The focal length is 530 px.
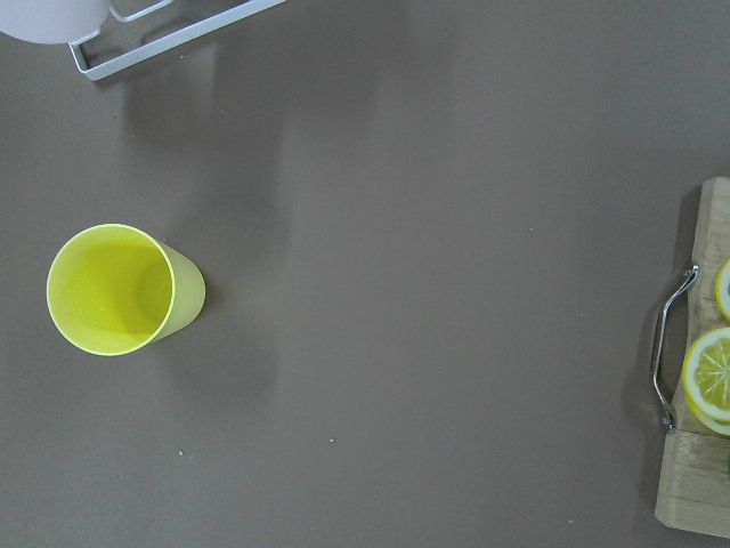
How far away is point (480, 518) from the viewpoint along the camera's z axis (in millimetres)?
365

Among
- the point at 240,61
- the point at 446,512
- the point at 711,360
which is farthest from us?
the point at 240,61

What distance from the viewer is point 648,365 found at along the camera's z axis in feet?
1.204

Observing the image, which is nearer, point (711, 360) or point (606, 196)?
point (711, 360)

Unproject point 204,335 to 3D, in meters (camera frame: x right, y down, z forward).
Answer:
(-0.115, 0.041, 0.380)

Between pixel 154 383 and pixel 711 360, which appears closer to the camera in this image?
pixel 711 360

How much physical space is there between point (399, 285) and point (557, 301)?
4.36 inches

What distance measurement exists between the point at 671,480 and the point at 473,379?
0.142 metres

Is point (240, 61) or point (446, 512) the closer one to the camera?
point (446, 512)

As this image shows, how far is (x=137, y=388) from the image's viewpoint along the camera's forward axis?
1.246 ft

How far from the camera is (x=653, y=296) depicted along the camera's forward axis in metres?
0.370

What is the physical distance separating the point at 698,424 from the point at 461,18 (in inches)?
12.72

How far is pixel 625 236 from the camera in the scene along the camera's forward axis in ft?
1.224

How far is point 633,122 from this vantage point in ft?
1.239

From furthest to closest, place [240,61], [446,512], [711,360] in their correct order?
[240,61] → [446,512] → [711,360]

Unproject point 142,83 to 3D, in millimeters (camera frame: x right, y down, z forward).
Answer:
(-166, -143, 393)

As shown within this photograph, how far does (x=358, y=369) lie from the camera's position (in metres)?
0.374

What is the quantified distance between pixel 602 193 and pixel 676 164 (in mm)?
56

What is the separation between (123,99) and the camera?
1.290 feet

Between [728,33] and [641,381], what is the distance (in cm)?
25.8

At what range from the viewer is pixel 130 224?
38.8 cm

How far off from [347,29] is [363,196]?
125 mm

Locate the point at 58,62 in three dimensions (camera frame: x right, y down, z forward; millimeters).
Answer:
(-231, -161, 397)
